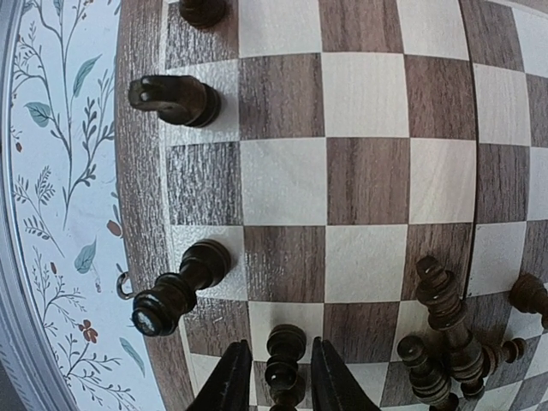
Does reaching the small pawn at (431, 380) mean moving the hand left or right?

Right

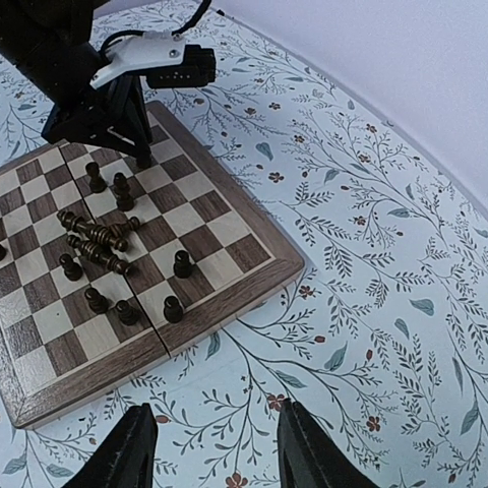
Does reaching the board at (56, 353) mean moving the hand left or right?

Left

